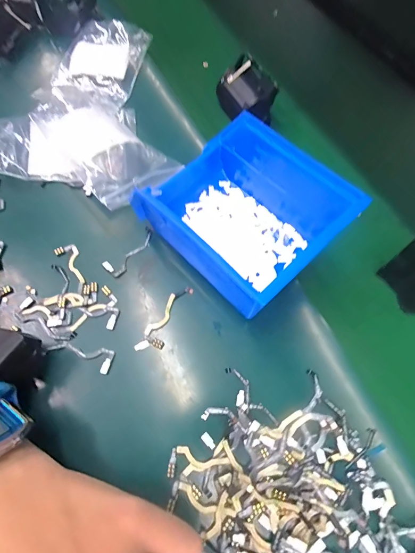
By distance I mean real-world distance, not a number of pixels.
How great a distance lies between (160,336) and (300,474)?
0.13 metres

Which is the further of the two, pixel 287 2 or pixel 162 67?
pixel 287 2

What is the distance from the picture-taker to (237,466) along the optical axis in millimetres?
193

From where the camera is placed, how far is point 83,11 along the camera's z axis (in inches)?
16.01

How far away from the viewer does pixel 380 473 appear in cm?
19.5

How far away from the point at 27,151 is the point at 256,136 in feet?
0.74

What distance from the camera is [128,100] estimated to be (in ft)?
1.16

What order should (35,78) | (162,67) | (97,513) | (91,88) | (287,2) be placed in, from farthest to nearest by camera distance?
(287,2)
(162,67)
(35,78)
(91,88)
(97,513)

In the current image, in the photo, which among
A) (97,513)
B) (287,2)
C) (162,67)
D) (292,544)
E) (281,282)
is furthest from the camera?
(287,2)

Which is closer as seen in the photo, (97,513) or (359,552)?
(97,513)

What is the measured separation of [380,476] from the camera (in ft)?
0.64

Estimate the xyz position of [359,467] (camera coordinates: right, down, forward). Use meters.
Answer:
(0.098, 0.123, 0.195)

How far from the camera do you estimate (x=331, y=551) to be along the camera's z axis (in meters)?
0.18

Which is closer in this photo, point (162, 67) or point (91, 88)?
point (91, 88)

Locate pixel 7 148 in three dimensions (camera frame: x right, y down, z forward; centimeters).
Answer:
(-20.0, -12.7, 30.2)

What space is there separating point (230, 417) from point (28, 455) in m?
0.12

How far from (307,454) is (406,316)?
0.14 meters

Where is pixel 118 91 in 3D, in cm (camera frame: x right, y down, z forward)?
(-10.4, -21.7, 35.4)

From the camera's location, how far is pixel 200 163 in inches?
10.41

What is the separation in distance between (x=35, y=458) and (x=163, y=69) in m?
0.55

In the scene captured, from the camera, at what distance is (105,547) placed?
139mm

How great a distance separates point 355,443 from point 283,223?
0.18 m

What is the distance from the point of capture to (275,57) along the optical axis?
687 millimetres
